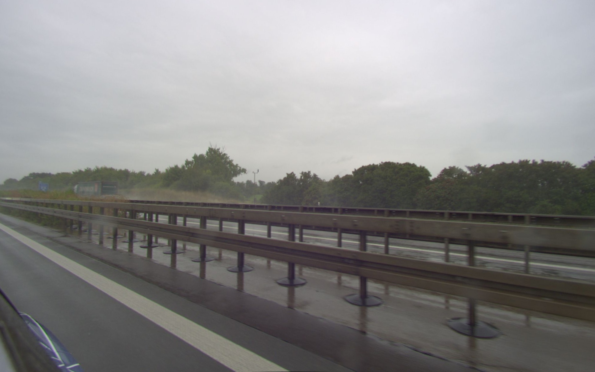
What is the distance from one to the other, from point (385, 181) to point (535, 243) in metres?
27.0

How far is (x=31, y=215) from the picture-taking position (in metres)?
18.5

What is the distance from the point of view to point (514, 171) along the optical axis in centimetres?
2219

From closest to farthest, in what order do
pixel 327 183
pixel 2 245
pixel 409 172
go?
pixel 2 245, pixel 409 172, pixel 327 183

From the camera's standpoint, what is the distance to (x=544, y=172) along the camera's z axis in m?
21.2

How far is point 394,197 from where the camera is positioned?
93.1ft

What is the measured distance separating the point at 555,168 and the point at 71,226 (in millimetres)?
29355

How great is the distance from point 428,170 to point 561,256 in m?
27.9

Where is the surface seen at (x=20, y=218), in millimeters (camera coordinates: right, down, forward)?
(-17352, 2056, 19686)

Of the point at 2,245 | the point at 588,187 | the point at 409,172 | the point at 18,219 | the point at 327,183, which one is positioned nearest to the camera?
the point at 2,245

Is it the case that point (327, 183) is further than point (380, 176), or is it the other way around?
point (327, 183)

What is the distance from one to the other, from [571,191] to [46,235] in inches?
1162

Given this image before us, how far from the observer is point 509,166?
75.7 feet

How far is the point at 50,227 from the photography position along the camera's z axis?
1438 centimetres

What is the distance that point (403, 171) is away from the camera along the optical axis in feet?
95.8

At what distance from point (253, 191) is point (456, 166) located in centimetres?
2645

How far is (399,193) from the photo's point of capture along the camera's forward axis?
28.1 metres

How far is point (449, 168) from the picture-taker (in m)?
26.8

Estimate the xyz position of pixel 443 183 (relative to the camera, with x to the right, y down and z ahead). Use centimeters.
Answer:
(1282, -15, 2630)

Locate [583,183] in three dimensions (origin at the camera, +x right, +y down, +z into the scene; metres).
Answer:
(20.14, -0.09, 21.41)

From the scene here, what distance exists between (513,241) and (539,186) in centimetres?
2384

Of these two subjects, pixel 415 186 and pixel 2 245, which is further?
pixel 415 186

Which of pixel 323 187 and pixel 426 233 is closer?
pixel 426 233
